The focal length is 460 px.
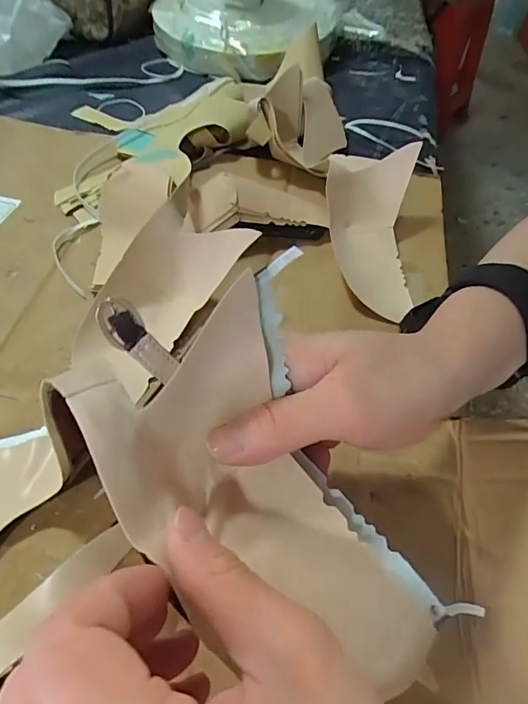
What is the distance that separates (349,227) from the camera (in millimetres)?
375

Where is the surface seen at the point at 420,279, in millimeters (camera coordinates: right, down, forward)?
(121, -56, 351)

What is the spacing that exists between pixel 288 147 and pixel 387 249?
163 millimetres

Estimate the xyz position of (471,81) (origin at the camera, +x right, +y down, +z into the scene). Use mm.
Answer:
(865, -1129, 1870)

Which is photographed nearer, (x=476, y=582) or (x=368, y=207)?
(x=476, y=582)

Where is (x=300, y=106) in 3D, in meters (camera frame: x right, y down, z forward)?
(0.037, -0.248, 0.455)

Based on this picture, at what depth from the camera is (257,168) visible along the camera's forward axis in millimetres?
441

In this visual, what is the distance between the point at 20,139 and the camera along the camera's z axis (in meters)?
0.436

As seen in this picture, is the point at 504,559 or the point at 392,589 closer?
the point at 392,589

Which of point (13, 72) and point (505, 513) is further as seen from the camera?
point (13, 72)

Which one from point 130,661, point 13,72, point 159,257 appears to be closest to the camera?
point 130,661

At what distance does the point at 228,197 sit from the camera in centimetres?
35.6

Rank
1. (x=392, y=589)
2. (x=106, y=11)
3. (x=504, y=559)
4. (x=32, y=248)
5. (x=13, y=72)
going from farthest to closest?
(x=106, y=11) > (x=13, y=72) > (x=32, y=248) > (x=504, y=559) > (x=392, y=589)

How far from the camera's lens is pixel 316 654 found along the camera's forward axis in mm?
124

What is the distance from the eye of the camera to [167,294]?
1.094 ft

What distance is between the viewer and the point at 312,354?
0.183 m

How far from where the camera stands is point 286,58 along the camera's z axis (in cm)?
51.0

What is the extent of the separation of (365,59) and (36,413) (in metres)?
0.602

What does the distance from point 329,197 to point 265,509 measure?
0.269 m

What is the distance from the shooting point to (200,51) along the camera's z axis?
0.540 metres

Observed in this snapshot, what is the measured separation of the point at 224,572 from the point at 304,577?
4.3 centimetres

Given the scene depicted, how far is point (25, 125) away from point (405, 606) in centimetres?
51.2

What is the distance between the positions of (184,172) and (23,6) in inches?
13.35
